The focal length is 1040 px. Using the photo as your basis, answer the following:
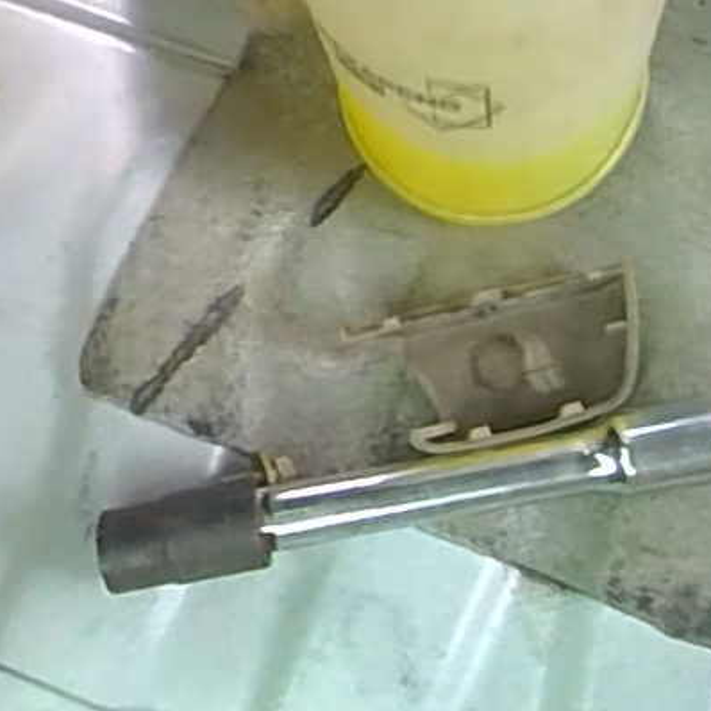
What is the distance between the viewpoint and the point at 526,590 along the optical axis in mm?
267

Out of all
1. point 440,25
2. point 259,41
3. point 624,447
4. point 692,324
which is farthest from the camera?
point 259,41

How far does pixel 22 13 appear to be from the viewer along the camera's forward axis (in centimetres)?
32.2

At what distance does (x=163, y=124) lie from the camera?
12.02 inches

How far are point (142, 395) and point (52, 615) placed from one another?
5.8 cm

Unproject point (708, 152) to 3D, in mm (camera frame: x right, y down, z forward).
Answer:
(103, -59, 296)

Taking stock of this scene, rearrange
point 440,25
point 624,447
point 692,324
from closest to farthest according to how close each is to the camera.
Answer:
1. point 440,25
2. point 624,447
3. point 692,324

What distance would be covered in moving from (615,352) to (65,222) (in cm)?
15.8

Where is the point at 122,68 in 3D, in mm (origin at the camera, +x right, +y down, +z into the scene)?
(-71, -88, 315)

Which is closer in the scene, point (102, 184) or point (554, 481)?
point (554, 481)

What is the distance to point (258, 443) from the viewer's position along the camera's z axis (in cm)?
27.7

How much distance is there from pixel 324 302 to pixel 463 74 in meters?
0.11

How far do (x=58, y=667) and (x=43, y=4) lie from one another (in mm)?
196

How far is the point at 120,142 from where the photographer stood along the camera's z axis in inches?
12.02

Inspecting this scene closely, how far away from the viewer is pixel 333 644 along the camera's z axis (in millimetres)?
260

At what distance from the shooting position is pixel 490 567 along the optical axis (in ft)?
0.87

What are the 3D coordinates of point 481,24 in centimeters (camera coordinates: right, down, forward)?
(2.2, -5.9, 18.0)

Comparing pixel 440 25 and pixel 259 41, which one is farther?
pixel 259 41

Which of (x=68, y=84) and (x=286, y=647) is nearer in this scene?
(x=286, y=647)

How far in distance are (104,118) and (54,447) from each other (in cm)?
10.0

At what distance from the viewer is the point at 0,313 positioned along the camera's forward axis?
0.957 ft

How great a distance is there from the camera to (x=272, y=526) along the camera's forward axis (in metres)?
0.25

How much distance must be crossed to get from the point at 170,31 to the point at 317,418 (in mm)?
134
